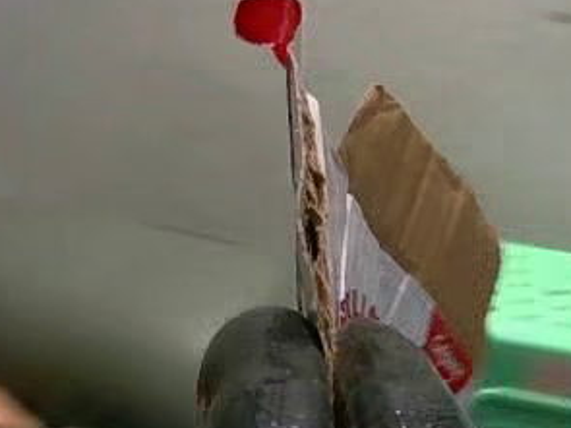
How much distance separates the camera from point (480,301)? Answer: 7.0 in
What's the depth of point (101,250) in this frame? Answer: 33.6 in
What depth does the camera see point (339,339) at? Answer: 3.5 in
